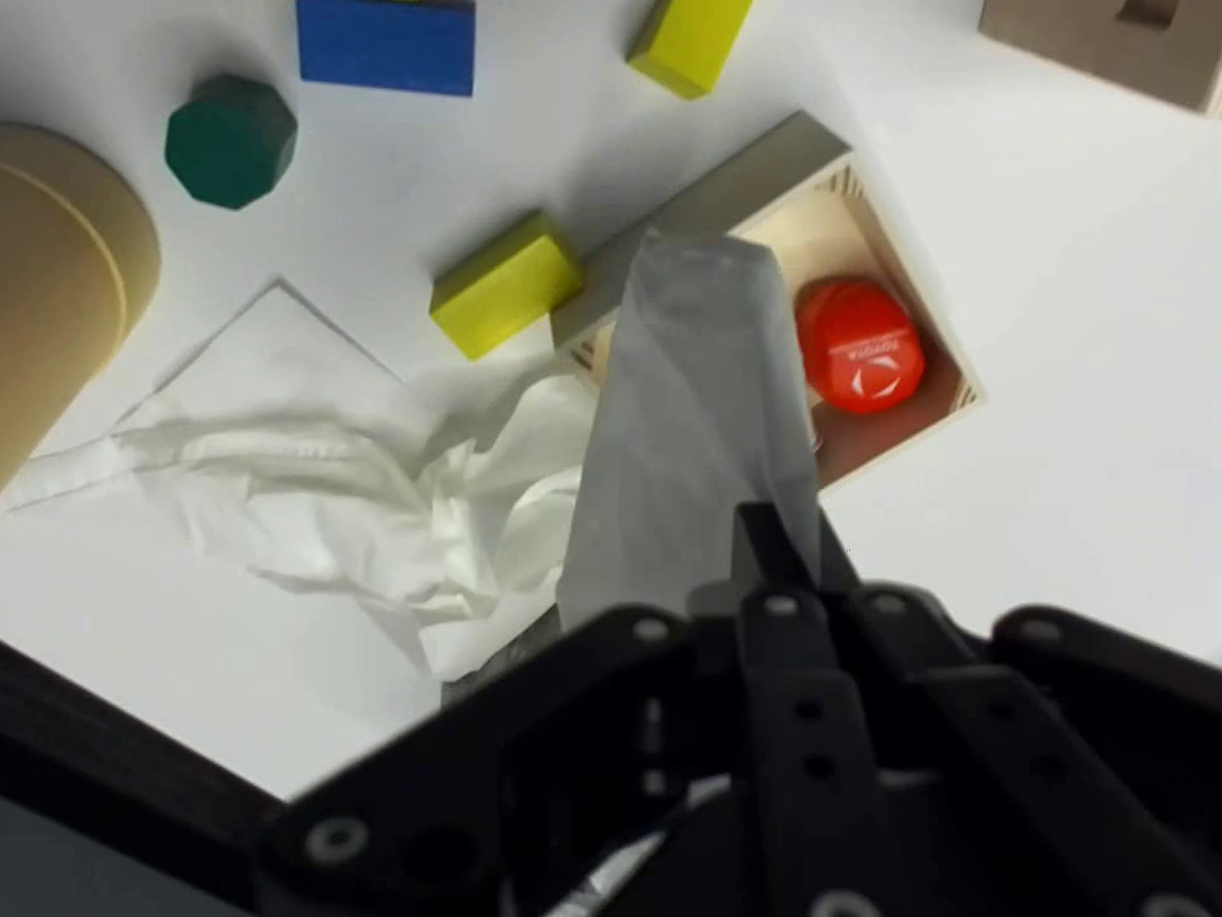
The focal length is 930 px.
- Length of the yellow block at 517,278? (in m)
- 0.062 m.
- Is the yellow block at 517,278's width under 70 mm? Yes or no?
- Yes.
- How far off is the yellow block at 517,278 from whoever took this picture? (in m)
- 0.380 m.
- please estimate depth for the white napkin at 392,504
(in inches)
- 15.7 in.
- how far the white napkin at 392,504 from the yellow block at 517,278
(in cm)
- 10.9 cm.
